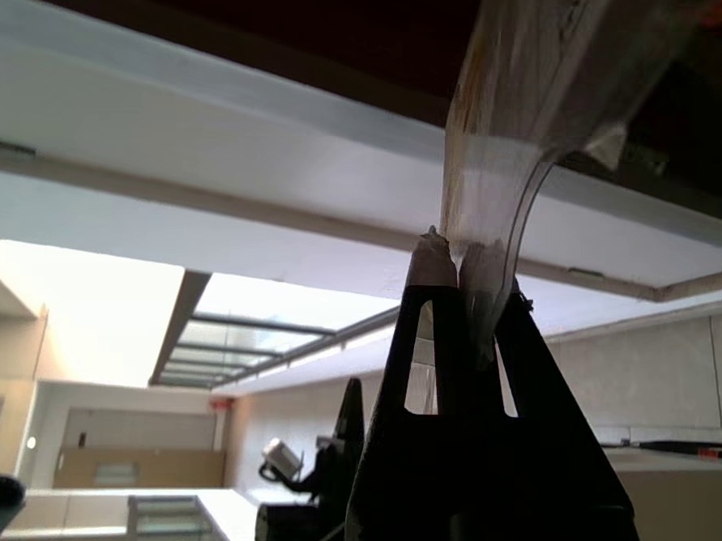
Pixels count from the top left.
**Question:** Camera distance of pixel (61,164)?
[A] 44.2 cm
[B] 162.6 cm
[C] 84.8 cm
**Answer:** [C]

**Question:** Which sits in front relative to the camera, pixel (296,227) or pixel (582,282)?
[A] pixel (296,227)
[B] pixel (582,282)
**Answer:** [A]

**Question:** Judge whether pixel (665,521) lies more than 20 cm away from the camera.
[A] Yes
[B] No
**Answer:** [A]

**Question:** For this image, determine the depth of pixel (331,487).
[A] 61.7 cm
[B] 36.4 cm
**Answer:** [A]

**Question:** Depth estimate for pixel (576,280), please.
[A] 119.5 cm
[B] 37.7 cm
[C] 67.1 cm
[D] 21.1 cm
**Answer:** [A]

**Question:** For this image, determine the depth of pixel (395,257).
[A] 107.5 cm
[B] 27.9 cm
[C] 54.7 cm
**Answer:** [A]

**Question:** Determine the distance from pixel (665,521) to pixel (296,227).
[A] 76.6 cm
[B] 144.2 cm
**Answer:** [A]

